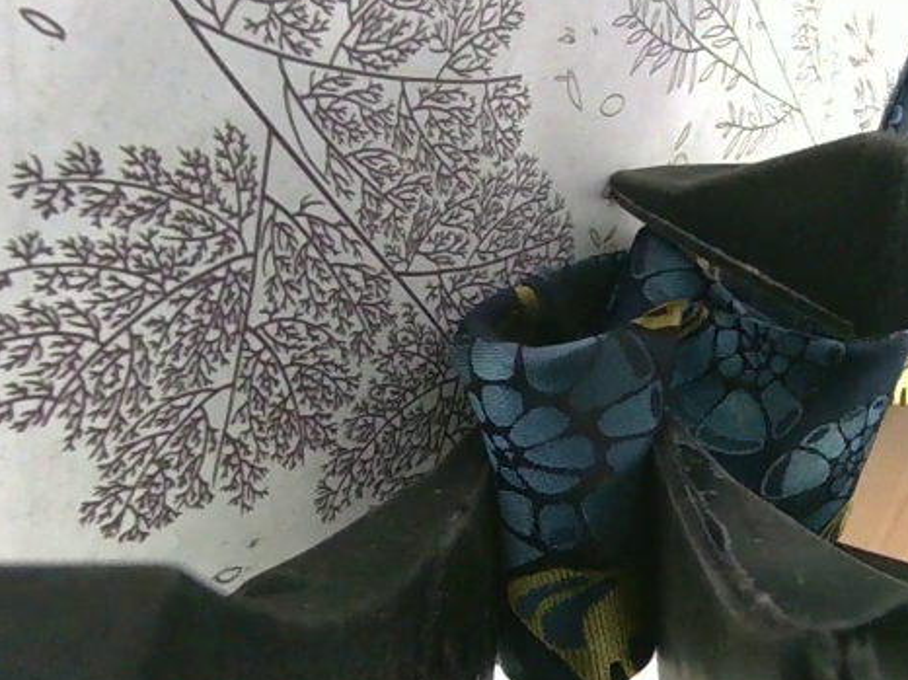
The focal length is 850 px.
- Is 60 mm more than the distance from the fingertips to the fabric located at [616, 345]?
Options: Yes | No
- Yes
